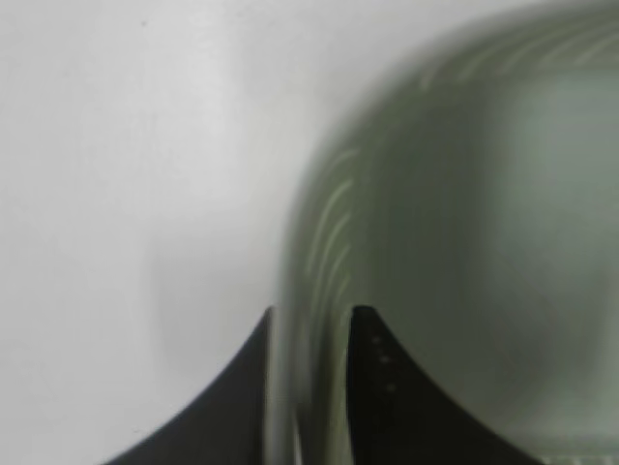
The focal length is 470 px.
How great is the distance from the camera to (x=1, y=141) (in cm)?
14.6

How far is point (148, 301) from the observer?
16.5 centimetres

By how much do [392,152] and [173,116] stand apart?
69 mm

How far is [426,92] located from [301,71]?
3.8 centimetres

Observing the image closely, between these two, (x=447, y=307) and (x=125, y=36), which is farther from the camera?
(x=447, y=307)

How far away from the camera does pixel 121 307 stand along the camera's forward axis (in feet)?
0.543

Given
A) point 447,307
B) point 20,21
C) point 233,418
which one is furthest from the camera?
point 447,307

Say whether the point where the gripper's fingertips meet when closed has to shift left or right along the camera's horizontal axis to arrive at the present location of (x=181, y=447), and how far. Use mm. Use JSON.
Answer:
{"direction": "left", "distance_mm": 20}

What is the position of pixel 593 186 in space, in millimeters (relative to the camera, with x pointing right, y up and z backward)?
(87, 9, -147)

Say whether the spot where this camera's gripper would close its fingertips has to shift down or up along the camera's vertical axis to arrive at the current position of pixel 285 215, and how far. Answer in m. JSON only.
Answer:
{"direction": "up", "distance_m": 0.036}

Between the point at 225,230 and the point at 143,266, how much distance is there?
0.031m

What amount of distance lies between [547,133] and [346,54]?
65 mm

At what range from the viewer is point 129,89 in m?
0.143

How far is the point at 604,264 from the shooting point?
0.501 feet

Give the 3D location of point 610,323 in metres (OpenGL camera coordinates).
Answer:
(0.099, -0.035, -0.158)

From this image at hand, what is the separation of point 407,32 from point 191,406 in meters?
0.116

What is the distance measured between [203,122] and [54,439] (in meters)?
0.136

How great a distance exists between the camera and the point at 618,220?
0.487 ft

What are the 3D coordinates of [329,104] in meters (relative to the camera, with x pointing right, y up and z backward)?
(0.006, 0.035, -0.146)

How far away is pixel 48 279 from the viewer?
0.528ft

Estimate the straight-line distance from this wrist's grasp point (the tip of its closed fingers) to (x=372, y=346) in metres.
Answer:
0.029

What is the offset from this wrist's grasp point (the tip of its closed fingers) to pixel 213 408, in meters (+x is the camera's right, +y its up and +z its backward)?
(-0.018, 0.005, 0.045)

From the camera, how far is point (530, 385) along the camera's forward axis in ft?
0.544

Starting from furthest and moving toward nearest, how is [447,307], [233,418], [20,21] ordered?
[447,307]
[20,21]
[233,418]

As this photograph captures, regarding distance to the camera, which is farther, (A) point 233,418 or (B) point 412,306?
(B) point 412,306

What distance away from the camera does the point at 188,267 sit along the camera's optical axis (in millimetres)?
161
